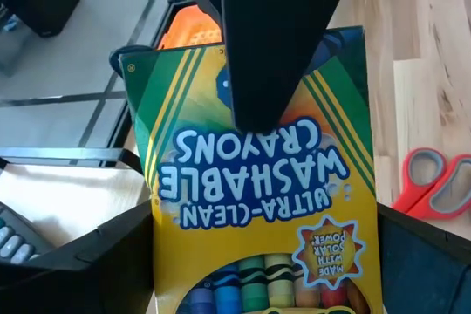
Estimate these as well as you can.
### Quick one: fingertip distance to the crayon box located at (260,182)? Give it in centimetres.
3.2 centimetres.

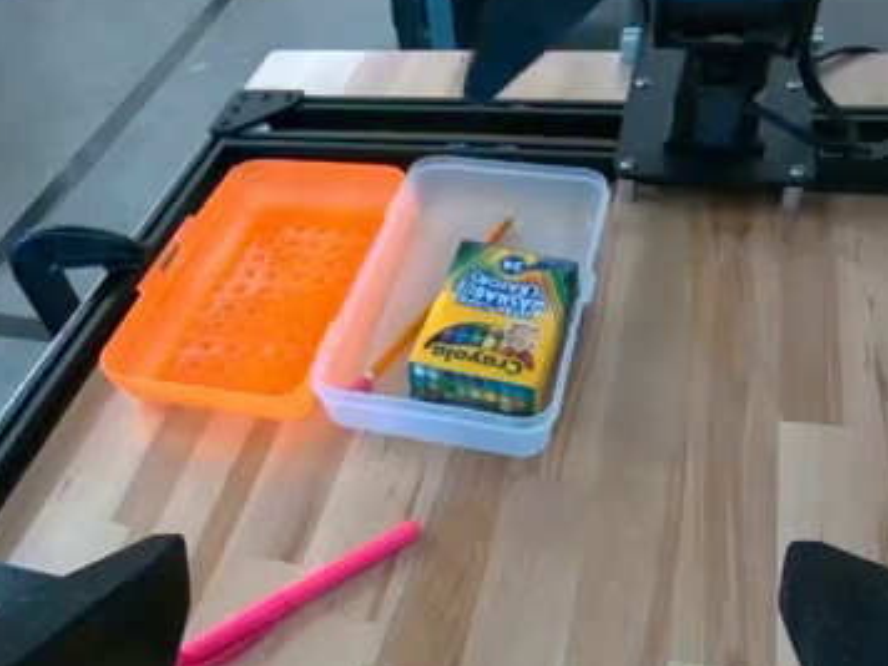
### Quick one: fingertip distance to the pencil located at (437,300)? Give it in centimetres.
37.0 centimetres.

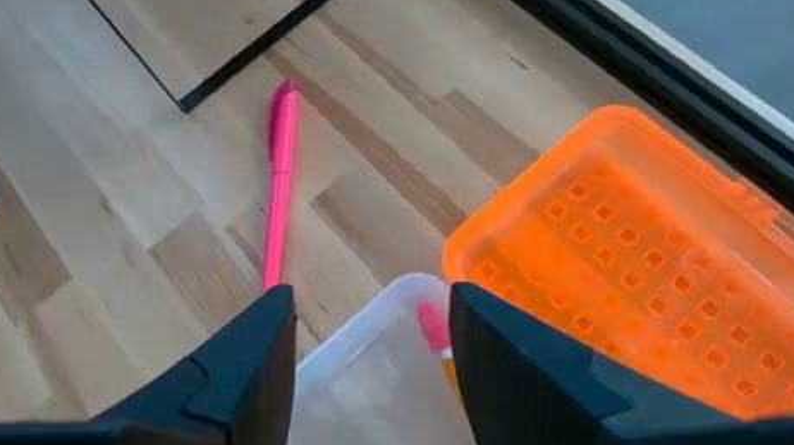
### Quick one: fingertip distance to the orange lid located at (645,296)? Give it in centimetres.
23.7 centimetres.

